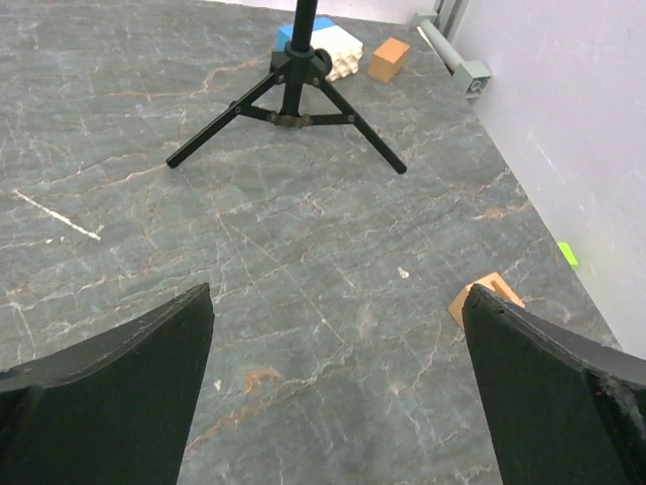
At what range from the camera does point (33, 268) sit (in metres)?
0.259

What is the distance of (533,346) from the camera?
0.303 feet

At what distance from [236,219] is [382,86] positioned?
0.784 feet

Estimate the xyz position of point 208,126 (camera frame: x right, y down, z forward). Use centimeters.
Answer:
(-8.3, -8.4, 32.2)

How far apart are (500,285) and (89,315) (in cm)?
24.6

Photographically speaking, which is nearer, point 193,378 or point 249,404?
point 193,378

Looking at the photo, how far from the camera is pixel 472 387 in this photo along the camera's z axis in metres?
0.261

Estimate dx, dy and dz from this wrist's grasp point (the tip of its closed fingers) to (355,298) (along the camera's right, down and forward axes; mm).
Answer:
(17, 19, 136)

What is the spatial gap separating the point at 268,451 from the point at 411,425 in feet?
0.260

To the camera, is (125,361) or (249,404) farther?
(249,404)

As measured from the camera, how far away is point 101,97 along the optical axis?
36.0cm

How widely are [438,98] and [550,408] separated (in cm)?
42.4

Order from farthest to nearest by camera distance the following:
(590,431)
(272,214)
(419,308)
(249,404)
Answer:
(272,214) → (419,308) → (249,404) → (590,431)

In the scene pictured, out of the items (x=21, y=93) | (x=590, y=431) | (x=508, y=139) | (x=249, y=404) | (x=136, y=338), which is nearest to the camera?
(x=590, y=431)

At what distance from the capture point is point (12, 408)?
2.37 inches

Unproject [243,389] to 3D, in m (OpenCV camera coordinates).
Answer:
(-0.042, 0.079, 0.237)

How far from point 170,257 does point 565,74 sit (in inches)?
15.06

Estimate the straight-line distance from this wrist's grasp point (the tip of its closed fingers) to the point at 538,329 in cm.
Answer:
6.8

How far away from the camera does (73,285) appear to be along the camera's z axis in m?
0.256

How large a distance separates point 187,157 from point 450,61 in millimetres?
361

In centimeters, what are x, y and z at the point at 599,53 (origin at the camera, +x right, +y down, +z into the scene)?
(23.7, -16.2, 36.1)

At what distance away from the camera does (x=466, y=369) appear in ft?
0.879

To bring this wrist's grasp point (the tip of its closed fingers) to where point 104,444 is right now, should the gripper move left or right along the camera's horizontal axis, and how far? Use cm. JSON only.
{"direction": "left", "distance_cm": 4.6}

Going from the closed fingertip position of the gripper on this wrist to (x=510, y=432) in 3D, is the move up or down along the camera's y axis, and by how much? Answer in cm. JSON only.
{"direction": "down", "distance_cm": 3.0}

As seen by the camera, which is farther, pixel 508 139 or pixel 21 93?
pixel 508 139

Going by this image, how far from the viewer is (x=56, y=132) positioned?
12.87 inches

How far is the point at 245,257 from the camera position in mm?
290
